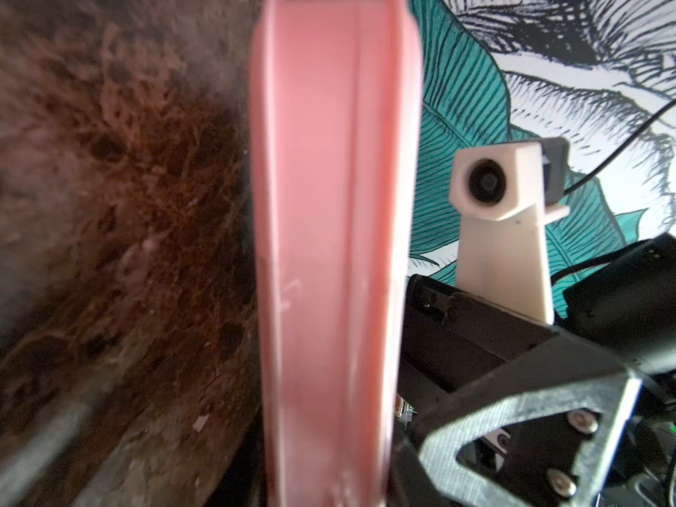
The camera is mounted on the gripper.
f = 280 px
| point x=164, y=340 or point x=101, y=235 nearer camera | point x=101, y=235 |
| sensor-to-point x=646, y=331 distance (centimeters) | 15.7 |
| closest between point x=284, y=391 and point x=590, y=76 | point x=284, y=391 |
